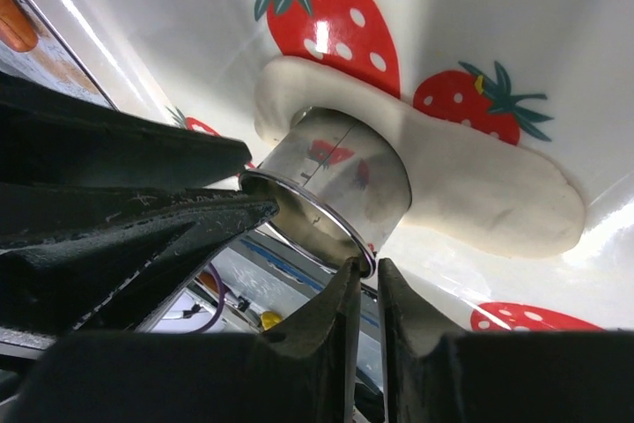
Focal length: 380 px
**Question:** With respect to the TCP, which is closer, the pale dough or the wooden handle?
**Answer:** pale dough

